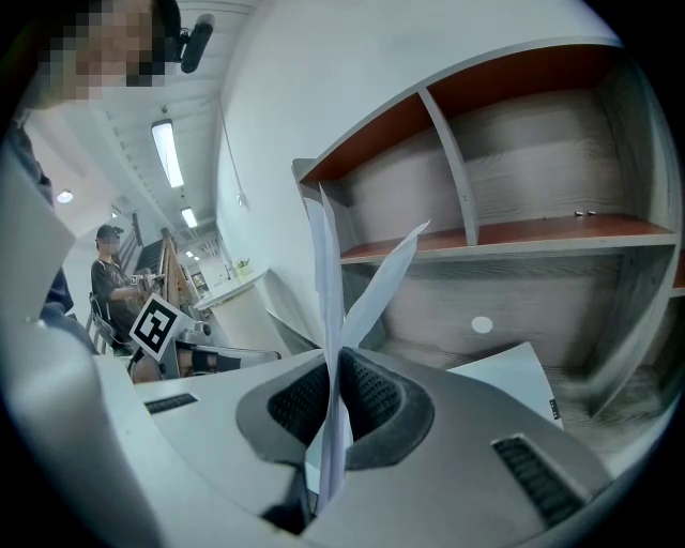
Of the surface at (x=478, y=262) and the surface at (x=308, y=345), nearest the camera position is the surface at (x=478, y=262).
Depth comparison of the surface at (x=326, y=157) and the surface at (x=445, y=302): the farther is the surface at (x=445, y=302).
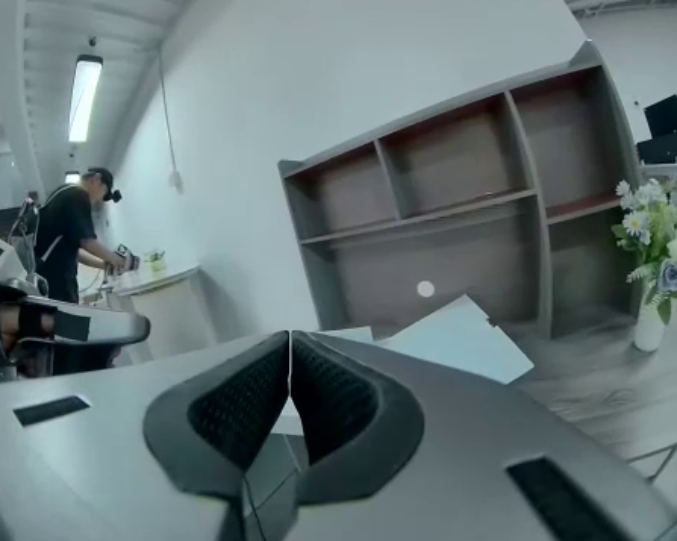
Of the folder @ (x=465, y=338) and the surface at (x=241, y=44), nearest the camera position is the folder @ (x=465, y=338).
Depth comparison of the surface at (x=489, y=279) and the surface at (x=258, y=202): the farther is the surface at (x=258, y=202).
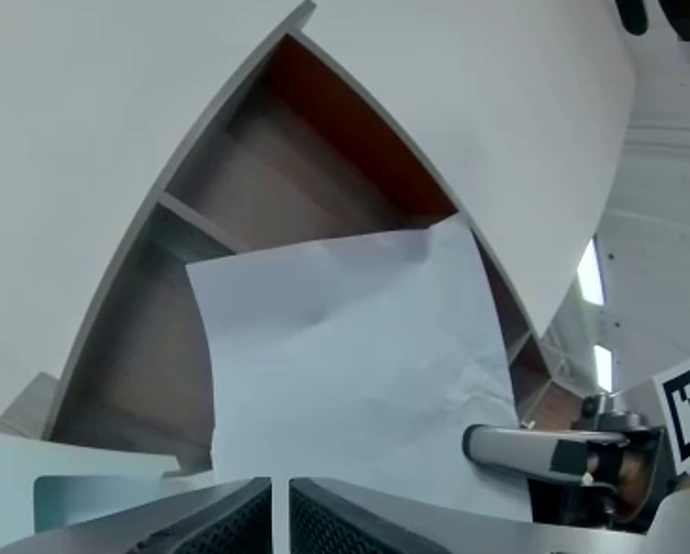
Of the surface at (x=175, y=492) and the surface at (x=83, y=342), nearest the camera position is the surface at (x=83, y=342).
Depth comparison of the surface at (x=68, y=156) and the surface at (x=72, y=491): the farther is the surface at (x=68, y=156).
